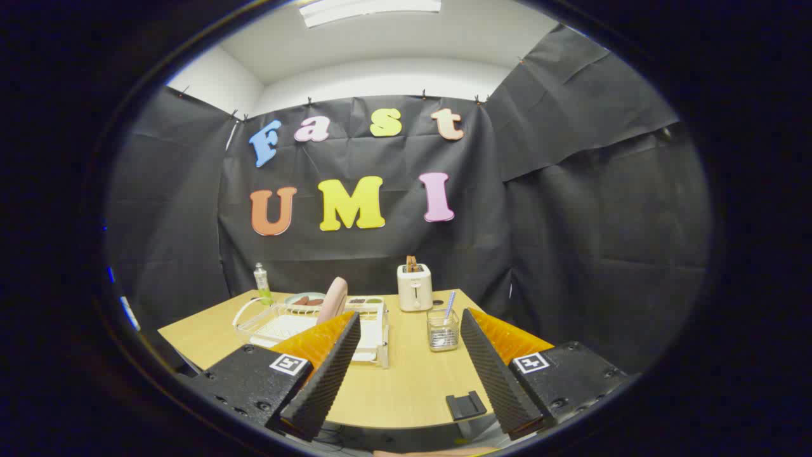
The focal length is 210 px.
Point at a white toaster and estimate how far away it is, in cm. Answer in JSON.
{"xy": [414, 287], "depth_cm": 71.3}
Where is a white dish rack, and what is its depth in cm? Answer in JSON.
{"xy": [298, 324], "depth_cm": 54.0}
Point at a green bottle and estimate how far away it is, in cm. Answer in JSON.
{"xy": [262, 284], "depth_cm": 67.3}
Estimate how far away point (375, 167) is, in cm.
106.4
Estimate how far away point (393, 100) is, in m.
1.096
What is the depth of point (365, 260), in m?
1.027
